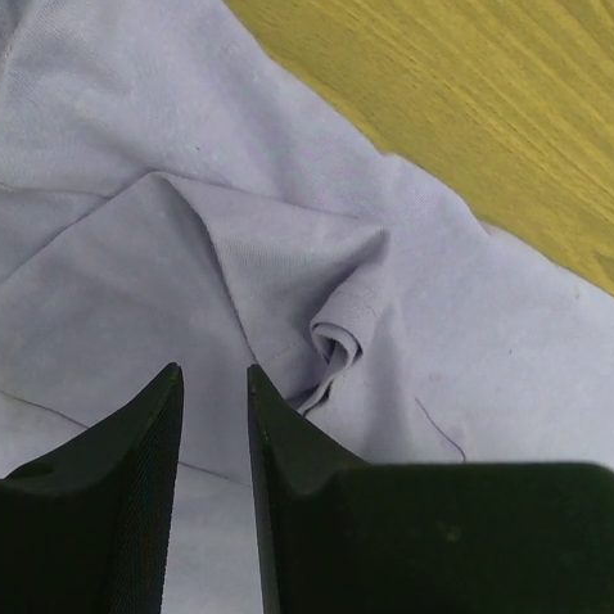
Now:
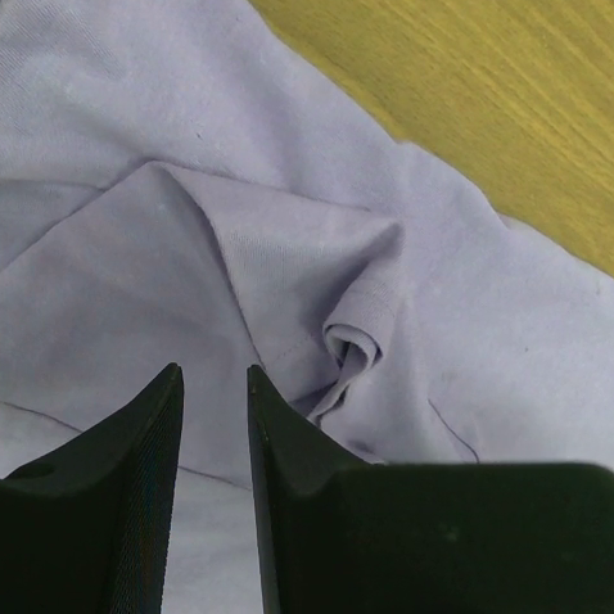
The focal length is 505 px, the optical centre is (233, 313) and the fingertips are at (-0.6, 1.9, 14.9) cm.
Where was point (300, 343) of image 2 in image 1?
[293, 344]
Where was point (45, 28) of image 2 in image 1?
[57, 50]
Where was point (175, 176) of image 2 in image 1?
[175, 185]
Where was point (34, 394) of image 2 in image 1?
[41, 390]
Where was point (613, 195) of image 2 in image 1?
[589, 206]
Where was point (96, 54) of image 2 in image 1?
[104, 73]
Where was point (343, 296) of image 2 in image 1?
[330, 297]
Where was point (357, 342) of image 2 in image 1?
[339, 339]
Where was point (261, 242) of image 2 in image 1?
[254, 247]
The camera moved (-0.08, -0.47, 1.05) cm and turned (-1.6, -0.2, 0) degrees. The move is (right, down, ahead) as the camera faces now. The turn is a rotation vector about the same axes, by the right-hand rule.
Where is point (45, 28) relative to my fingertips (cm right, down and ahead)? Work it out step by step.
Same point in image 1: (57, 50)
Lens distortion: small
Without the rotation = (57, 50) rotated by (1.6, 0.2, 0) degrees = (56, 32)
Disparity in x = 56 - 45 = 11 px
Pixels from centre = 56 - 233 = -177 px
Depth = (focal length × move right - pixels from centre × move ahead) / disparity = (505 × (-0.08) - (-177) × 1.05) / 11 = (-40.4 - (-185.85)) / 11 = 145.45 / 11 = 13.2 cm
Right of the camera = (x - centre x) × depth / focal length = (45 - 233) × 13.2 / 505 = -4.9 cm
Down from the camera = (y - centre y) × depth / focal length = (28 - 313) × 13.2 / 505 = -7.4 cm
Offset = (right, down, depth) - fingertips = (-4.9, -7.4, 13.2) - (-0.6, 1.9, 14.9) = (-4.3, -9.3, -1.7) cm
Between the fingers? no
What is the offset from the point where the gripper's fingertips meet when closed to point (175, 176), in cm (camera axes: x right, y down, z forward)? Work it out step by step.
Same point in image 1: (175, 185)
Lens distortion: small
Without the rotation = (175, 185) rotated by (1.6, 0.2, 0) degrees = (176, 170)
Disparity in y = 170 - 176 = -6 px, too small to triangulate
Depth by eye ≈ 15.6 cm
Right of the camera = (x - centre x) × depth / focal length = (175 - 233) × 15.6 / 505 = -1.8 cm
Down from the camera = (y - centre y) × depth / focal length = (176 - 313) × 15.6 / 505 = -4.2 cm
Offset = (right, down, depth) - fingertips = (-1.8, -4.2, 15.6) - (-0.6, 1.9, 14.9) = (-1.2, -6.1, 0.7) cm
Between the fingers? no
